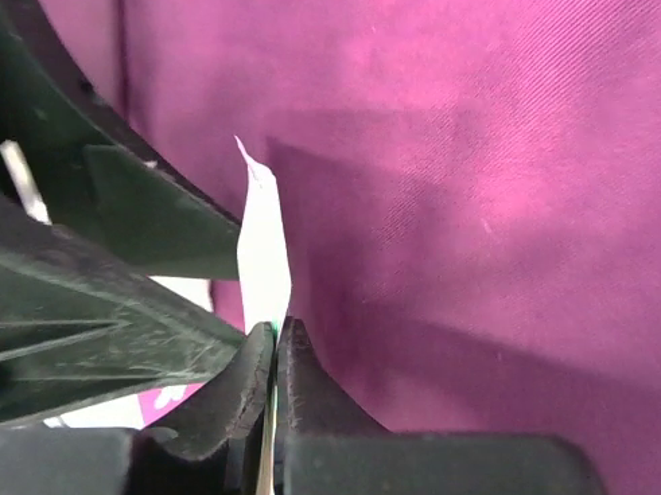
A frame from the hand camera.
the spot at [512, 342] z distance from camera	12.2 centimeters
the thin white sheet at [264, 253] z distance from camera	15.4 centimeters
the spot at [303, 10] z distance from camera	15.0 centimeters
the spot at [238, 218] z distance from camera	19.4 centimeters
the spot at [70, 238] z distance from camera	12.0 centimeters
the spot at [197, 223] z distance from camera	17.3 centimeters
